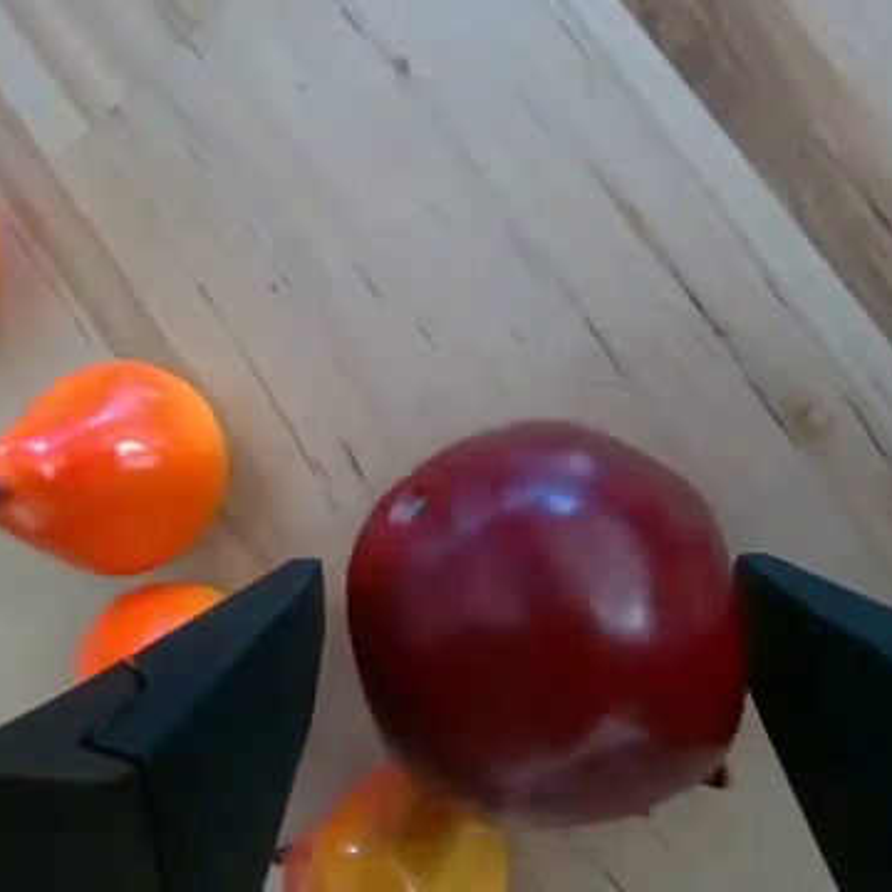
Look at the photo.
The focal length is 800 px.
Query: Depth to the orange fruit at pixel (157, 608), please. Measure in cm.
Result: Somewhere near 12.0cm.
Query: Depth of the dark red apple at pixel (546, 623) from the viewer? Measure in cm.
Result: Its depth is about 8.2cm.
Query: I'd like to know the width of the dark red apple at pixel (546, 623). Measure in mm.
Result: 43mm
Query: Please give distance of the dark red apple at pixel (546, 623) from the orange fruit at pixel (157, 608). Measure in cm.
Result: Close to 6.7cm.
